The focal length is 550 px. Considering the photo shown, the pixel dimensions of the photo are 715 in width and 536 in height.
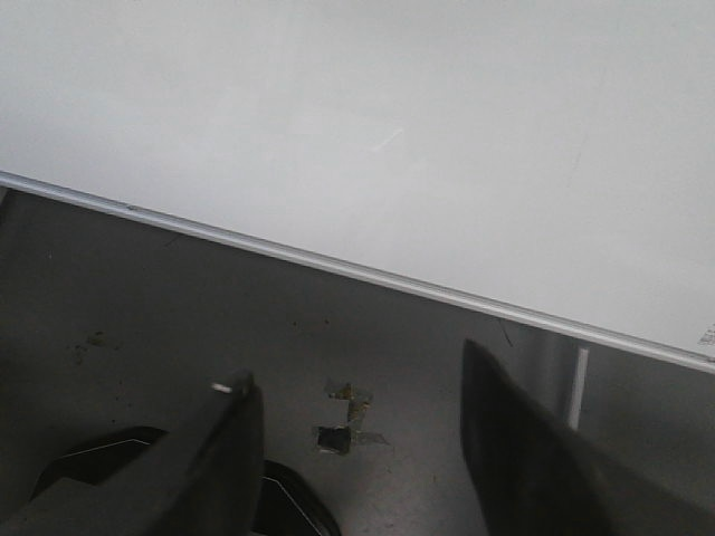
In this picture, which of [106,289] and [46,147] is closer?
[46,147]

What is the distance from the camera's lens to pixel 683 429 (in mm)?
1033

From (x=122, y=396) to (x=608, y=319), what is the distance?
96.2cm

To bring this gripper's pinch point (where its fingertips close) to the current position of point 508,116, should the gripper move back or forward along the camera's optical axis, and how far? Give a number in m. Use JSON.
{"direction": "forward", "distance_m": 0.246}

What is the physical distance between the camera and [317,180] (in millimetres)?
435

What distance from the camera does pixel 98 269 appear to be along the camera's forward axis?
118.3 centimetres

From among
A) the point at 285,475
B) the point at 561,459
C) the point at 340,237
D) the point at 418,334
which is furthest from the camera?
the point at 418,334

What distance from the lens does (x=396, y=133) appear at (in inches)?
15.35

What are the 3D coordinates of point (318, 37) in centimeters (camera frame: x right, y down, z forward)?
(-2.3, -14.1, 35.8)

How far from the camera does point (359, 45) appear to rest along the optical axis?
0.355 m

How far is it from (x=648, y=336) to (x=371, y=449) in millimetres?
719

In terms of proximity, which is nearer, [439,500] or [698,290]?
[698,290]

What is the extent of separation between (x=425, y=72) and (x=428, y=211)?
0.113m

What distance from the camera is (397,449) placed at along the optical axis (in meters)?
1.077

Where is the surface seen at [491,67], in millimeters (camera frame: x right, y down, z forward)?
(85, -117, 344)

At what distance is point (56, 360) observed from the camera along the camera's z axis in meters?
1.129

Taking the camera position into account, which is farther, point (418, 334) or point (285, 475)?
point (418, 334)

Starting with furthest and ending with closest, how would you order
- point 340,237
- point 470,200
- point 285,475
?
1. point 285,475
2. point 340,237
3. point 470,200

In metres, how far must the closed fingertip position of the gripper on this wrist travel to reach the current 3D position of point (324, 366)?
1.028

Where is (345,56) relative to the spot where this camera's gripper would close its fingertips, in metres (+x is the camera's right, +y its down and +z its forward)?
(-0.009, -0.162, 0.245)

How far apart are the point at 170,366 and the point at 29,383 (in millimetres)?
279

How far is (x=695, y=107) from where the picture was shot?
1.090 ft

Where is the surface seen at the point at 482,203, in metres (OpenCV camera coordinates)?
(0.096, -0.039, 0.413)

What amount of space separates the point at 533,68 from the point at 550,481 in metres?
0.315

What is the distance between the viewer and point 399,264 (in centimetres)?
47.6

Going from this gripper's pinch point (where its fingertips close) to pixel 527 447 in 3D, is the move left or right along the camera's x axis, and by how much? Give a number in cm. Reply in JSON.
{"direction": "right", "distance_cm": 2.2}

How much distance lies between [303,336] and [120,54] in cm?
80.8
